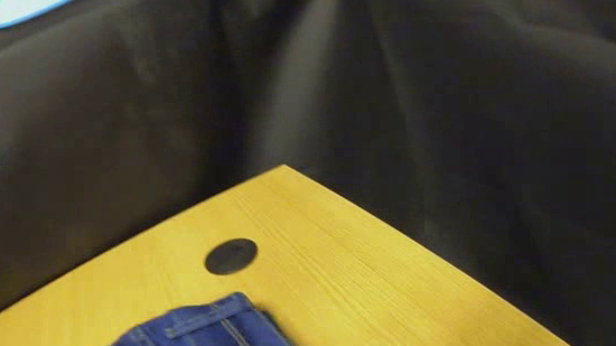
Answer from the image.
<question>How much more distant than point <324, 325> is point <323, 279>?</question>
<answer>4.9 centimeters</answer>
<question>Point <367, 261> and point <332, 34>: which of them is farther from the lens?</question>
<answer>point <332, 34></answer>
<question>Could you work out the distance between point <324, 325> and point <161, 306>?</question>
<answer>15.9 centimeters</answer>
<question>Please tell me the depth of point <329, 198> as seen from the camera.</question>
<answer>41.7 centimeters</answer>
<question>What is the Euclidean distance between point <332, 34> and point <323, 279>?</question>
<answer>42.0 centimeters</answer>
